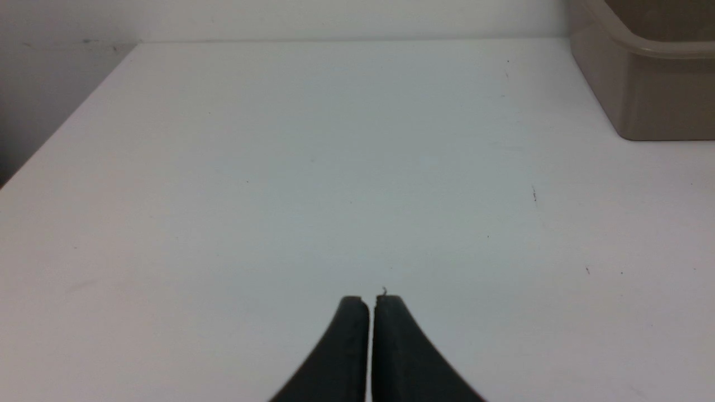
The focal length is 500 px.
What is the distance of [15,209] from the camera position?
1.174 feet

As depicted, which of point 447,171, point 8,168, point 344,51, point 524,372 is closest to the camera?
point 524,372

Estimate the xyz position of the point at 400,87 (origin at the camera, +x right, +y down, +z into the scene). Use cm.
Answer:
(3.8, -11.2, 47.2)

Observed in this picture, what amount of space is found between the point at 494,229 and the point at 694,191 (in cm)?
14.7

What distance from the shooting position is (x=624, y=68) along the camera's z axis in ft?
1.127

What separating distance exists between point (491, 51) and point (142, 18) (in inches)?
15.03

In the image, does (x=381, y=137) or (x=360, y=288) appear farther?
(x=381, y=137)

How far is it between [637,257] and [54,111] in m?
0.677

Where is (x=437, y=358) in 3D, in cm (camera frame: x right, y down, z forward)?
(1.3, 2.6, 8.7)

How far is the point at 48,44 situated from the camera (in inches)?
23.11

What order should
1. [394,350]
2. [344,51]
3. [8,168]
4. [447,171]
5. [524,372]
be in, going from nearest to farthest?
[394,350] < [524,372] < [447,171] < [344,51] < [8,168]

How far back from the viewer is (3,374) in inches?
10.13

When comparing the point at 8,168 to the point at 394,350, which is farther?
the point at 8,168

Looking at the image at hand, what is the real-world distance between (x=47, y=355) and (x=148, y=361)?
5.6 cm

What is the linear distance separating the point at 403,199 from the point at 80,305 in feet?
0.688

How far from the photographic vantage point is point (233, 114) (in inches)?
17.63

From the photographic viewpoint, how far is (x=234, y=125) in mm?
433

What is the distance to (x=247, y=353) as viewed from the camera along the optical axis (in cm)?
26.3

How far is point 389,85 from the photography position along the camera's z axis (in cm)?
47.7

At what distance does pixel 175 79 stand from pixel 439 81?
0.261 m

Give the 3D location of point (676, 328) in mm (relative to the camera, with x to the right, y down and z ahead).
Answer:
(167, 64, 268)

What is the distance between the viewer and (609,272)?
0.977 ft

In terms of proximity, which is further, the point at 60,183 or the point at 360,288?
the point at 60,183
